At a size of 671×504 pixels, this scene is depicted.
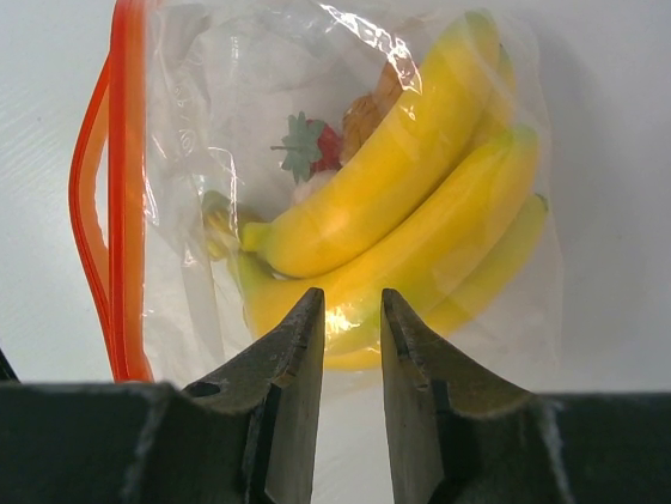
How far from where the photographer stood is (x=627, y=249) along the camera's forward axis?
0.273 meters

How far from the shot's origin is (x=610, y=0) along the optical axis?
0.281 m

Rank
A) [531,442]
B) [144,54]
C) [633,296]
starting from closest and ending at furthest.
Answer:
[531,442] → [144,54] → [633,296]

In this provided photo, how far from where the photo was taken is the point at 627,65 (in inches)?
10.95

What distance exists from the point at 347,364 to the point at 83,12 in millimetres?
293

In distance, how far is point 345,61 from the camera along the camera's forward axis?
0.922ft

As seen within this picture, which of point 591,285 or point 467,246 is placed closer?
point 467,246

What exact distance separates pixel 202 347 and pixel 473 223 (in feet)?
0.628

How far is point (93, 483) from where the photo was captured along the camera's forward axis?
31 millimetres

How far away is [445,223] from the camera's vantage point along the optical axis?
18.6 centimetres

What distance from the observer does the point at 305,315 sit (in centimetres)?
12.2

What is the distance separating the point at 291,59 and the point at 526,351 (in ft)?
0.745

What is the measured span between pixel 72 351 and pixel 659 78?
407 mm

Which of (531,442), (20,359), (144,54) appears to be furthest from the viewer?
(20,359)

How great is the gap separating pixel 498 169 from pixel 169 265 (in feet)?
0.689

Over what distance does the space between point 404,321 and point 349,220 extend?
82 millimetres

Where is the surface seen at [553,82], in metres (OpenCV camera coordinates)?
(0.136, -0.106, 0.282)

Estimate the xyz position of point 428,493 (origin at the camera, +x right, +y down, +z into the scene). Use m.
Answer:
(0.012, 0.032, 0.062)

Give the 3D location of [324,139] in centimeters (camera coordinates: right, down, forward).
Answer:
(-0.6, -6.7, 27.8)

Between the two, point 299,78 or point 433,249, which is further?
point 299,78

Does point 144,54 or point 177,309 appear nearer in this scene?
point 144,54

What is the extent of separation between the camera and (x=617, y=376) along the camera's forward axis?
26.9 cm

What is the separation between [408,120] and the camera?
7.52 inches
